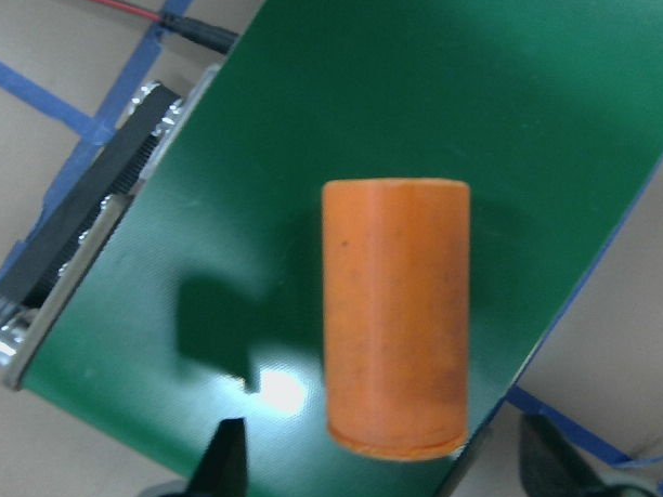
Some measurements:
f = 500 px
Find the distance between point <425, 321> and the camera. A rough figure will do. The camera is 15 centimetres from point <425, 321>.
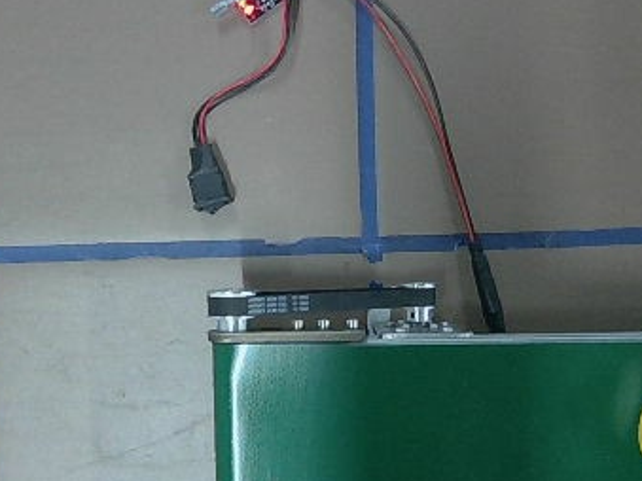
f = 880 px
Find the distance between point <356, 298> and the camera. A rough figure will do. The camera is 47 centimetres from point <356, 298>.
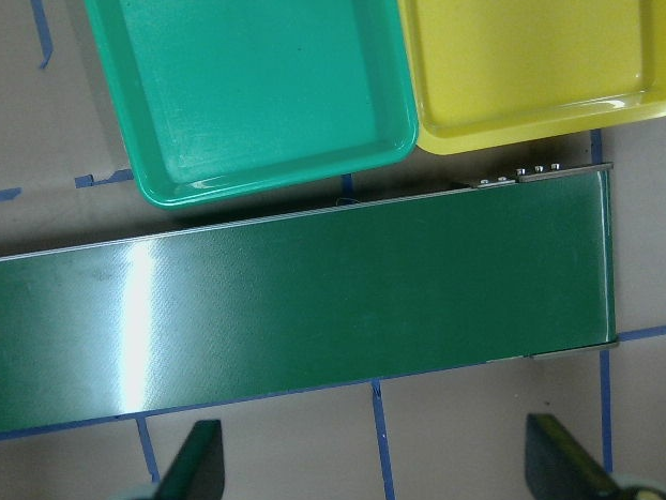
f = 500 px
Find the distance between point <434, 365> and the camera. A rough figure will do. The camera is 43 centimetres from point <434, 365>.
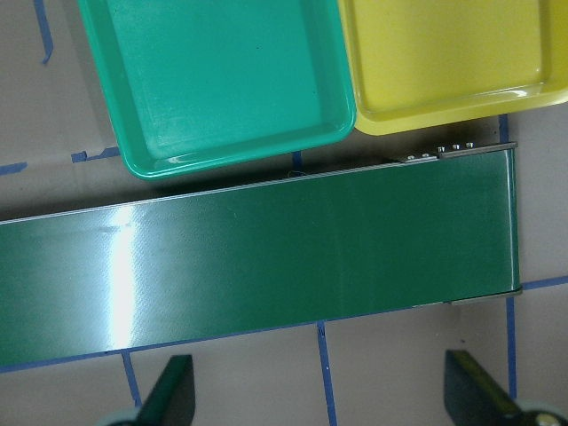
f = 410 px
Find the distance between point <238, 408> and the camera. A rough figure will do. The camera is 53 centimetres from point <238, 408>.
